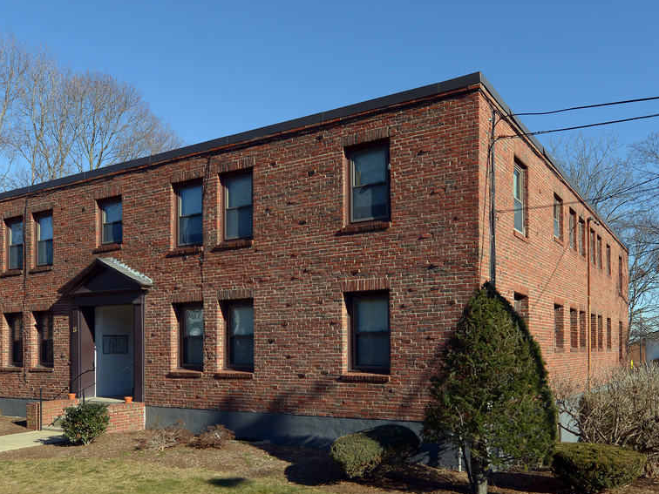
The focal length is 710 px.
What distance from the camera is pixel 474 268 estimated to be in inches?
499

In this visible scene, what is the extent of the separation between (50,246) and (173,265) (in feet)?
17.2

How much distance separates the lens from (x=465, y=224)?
1286 centimetres

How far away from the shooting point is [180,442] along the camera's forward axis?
14.4 metres

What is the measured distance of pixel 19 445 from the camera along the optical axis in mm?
14975

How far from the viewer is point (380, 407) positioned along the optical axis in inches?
531

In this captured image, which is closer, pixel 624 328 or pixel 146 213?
pixel 146 213

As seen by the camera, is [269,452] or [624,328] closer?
[269,452]

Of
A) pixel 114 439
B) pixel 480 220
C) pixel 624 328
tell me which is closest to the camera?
pixel 480 220

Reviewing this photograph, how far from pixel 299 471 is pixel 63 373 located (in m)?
9.77

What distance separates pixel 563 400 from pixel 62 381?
12981 millimetres

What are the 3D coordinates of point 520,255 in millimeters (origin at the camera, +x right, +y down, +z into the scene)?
(3918, 177, 14958)

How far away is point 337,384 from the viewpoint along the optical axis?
14.1 meters

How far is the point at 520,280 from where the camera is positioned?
14.9 meters

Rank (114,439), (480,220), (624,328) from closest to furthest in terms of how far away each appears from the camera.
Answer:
(480,220) → (114,439) → (624,328)

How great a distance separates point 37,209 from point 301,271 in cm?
963

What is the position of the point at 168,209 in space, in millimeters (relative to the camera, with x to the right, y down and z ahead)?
(-3937, -919, 17215)

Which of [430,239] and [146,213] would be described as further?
[146,213]

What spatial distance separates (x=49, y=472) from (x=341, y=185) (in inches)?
299

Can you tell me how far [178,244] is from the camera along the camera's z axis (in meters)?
17.3

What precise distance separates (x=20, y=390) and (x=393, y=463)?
13211mm

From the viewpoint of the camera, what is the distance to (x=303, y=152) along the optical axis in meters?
15.0

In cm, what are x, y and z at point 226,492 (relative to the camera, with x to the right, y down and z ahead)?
(-153, 362, 1046)
